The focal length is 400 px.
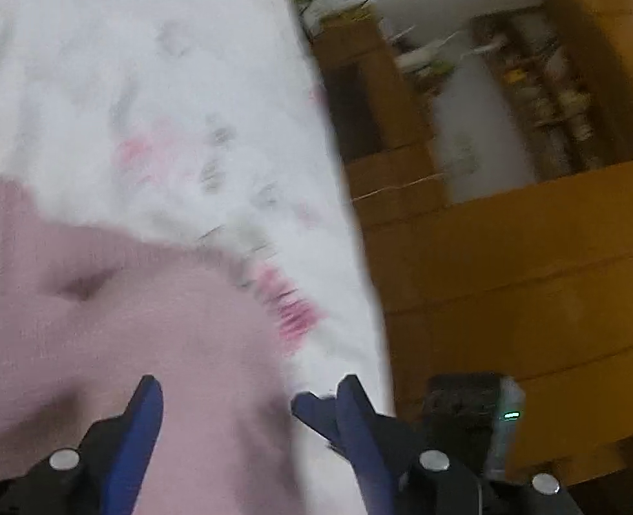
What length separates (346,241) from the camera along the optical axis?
679 mm

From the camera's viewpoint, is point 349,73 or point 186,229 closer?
point 186,229

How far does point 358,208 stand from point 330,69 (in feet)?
2.47

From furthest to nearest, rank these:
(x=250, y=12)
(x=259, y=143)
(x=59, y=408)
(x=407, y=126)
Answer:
1. (x=407, y=126)
2. (x=250, y=12)
3. (x=259, y=143)
4. (x=59, y=408)

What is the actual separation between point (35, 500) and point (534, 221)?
1719mm

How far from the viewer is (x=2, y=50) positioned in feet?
0.48

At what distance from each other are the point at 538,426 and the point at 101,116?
1711mm

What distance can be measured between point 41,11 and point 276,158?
318 millimetres

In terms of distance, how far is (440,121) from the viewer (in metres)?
2.24

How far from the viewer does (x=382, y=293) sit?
5.315 feet

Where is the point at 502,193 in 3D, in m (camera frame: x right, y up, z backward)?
(0.786, 0.274, -1.526)

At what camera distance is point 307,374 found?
14.49 inches

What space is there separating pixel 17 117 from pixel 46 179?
39 mm

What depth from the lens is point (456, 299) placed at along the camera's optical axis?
1524 millimetres

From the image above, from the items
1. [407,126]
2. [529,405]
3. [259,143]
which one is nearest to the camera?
[259,143]

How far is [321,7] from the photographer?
1.77 m

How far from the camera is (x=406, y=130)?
1701 millimetres

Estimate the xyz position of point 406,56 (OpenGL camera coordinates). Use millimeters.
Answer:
(488, 1010, -1796)

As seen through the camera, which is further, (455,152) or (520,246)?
(455,152)

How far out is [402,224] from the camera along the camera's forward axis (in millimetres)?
1640

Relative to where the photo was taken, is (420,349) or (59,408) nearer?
(59,408)

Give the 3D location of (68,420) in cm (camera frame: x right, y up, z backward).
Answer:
(-8.4, -5.6, -10.9)

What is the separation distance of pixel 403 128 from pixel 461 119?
0.74 metres
